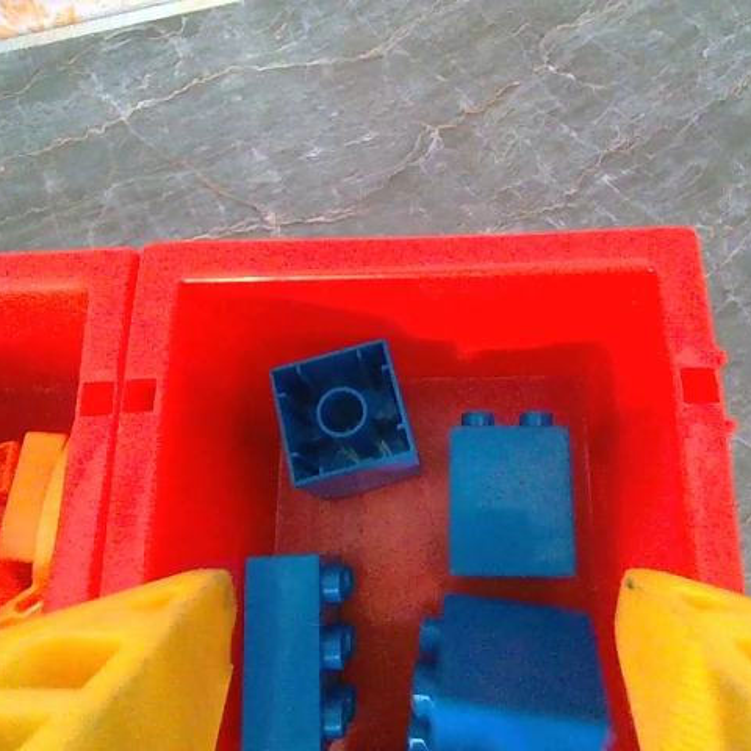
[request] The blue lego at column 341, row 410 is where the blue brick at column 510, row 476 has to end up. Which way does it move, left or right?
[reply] left
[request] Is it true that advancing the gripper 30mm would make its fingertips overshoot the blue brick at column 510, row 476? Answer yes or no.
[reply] no
